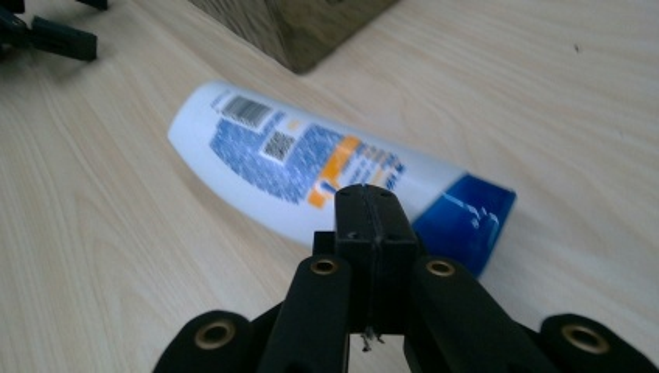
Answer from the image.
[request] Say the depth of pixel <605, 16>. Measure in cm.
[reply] 19.9 centimetres
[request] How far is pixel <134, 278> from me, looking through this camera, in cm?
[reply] 17.5 centimetres
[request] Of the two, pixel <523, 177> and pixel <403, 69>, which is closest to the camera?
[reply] Pixel <523, 177>
